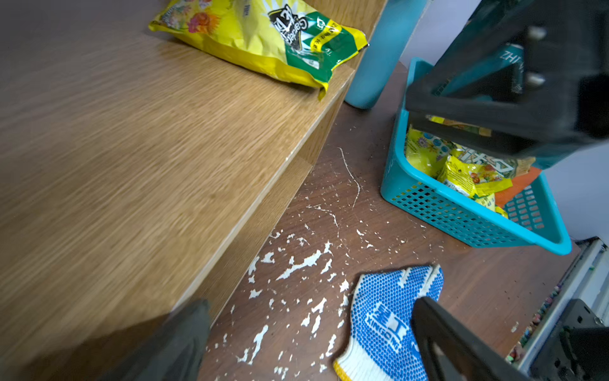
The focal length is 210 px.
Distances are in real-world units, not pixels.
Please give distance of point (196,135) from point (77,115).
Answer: 5.8 centimeters.
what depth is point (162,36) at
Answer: 16.6 centimeters.
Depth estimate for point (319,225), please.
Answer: 31.6 centimeters.
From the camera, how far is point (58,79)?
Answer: 12.1 centimeters.
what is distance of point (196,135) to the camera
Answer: 12.8 centimeters.
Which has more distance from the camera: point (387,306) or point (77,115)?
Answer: Point (387,306).
